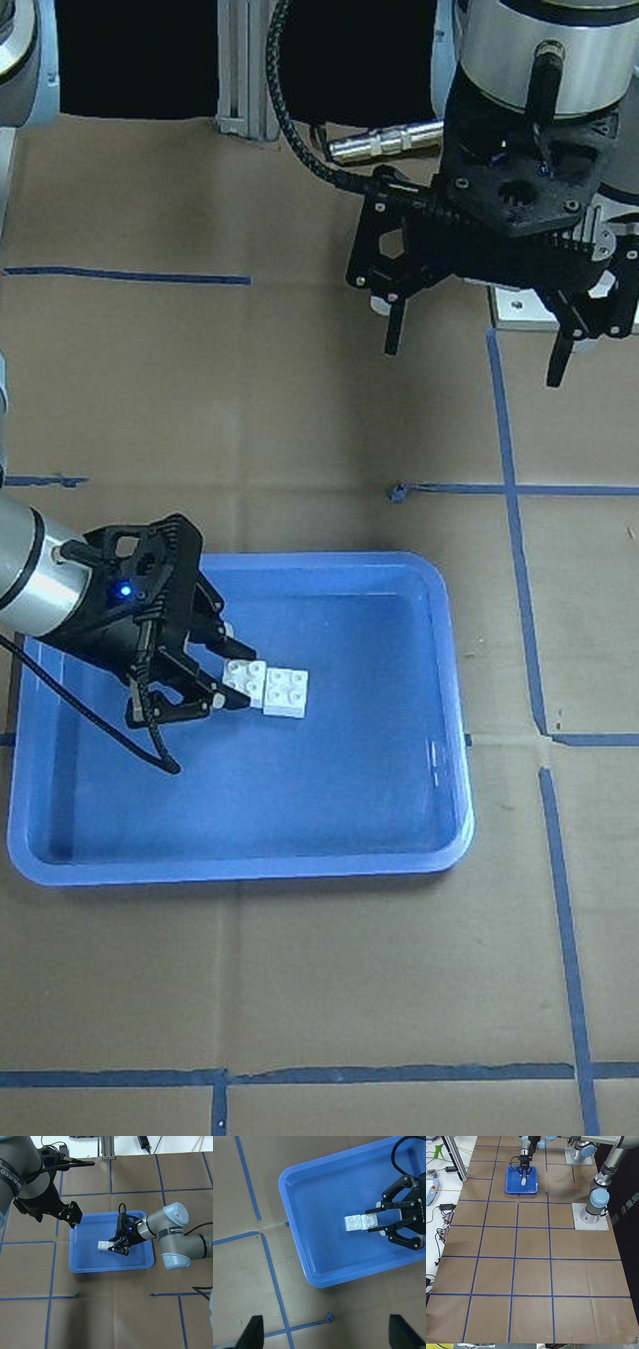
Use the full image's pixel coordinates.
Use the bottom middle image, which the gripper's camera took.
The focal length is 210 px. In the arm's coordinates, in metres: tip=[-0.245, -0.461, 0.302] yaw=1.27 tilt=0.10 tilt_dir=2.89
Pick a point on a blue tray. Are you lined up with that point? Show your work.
Blue tray: at (296, 1247)
Where the gripper would land: (318, 1265)
Error right in the picture ≈ -0.046 m
Error up in the picture ≈ 0.046 m
Picture right, in the arm's axes = (cos(yaw), sin(yaw)) = (cos(1.27), sin(1.27)) = (0.296, 0.955)
Picture up, in the arm's axes = (-sin(yaw), cos(yaw)) = (-0.955, 0.296)
Move = error right × picture right + error up × picture up = -0.046 × (0.296, 0.955) + 0.046 × (-0.955, 0.296) = (-0.058, -0.030) m
Target = tip + move = (-0.245, -0.461) + (-0.058, -0.030) = (-0.303, -0.491) m
Distance to move = √((-0.058)² + (-0.030)²) = 0.065 m
Lined up (within 0.02 m)? 0.065 ≥ 0.02, so no
